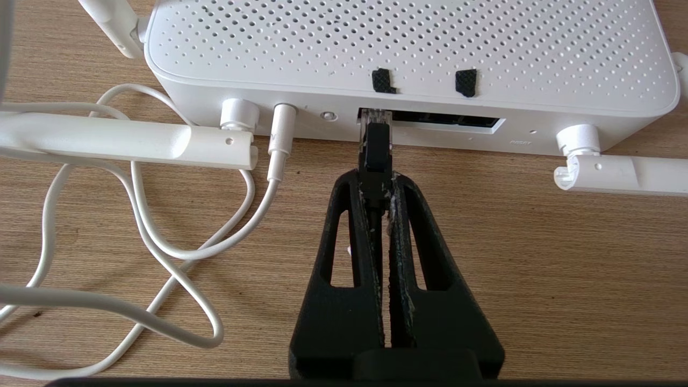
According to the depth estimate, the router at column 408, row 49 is 12.7cm from the camera.
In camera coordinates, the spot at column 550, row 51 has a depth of 13.0cm.
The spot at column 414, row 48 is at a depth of 12.8cm.
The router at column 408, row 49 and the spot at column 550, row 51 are 5.4cm apart.
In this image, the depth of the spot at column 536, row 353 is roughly 13.0cm.
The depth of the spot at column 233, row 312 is 12.8cm.
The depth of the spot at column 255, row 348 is 12.5cm.
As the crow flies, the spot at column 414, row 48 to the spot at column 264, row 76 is 5.5cm.
